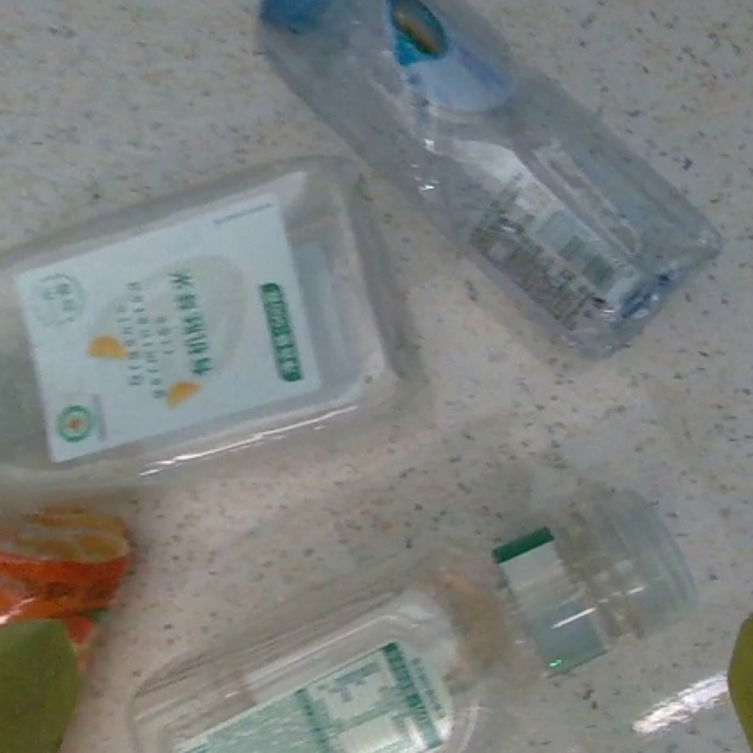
[request] gripper needs to back off from the green-and-white printed label at (x=379, y=711) — up or down in the frame?
[reply] Up.
[request] Which way does the green-and-white printed label at (x=379, y=711) have to go in the picture to reach the white label at (x=172, y=329)? Up or down?
[reply] Up.
[request] Horizontally in the photo, is the path from the white label at (x=172, y=329) to the green-and-white printed label at (x=379, y=711) to the right or to the left?
[reply] Right.
